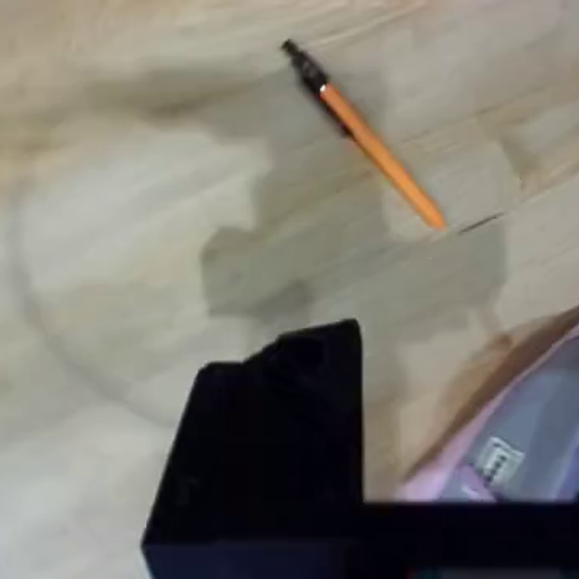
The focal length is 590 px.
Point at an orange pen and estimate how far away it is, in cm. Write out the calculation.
Position in the image: (324, 90)
Edges: (284, 43), (439, 228)
Apparent size = √((439 − 284)² + (228 − 43)²) = 241 px
True size ≈ 14.5 cm
Distance from the camera = focal length × true size / apparent size = 590 × 14.5 / 241 = 35.5 cm
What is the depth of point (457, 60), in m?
0.37
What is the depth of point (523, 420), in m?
0.37
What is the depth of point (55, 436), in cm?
35.1
